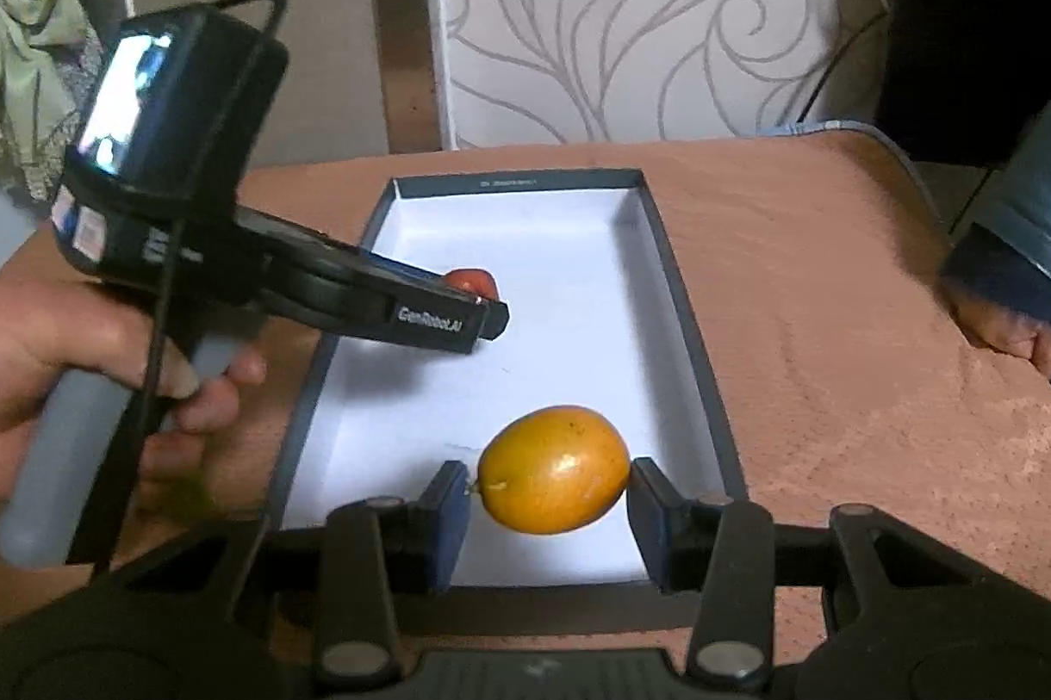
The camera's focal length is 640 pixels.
The width of the yellow-orange fruit is thirty-five millimetres.
Relative to the camera, the yellow-orange fruit sits at a depth of one hundred thirty-five millimetres.
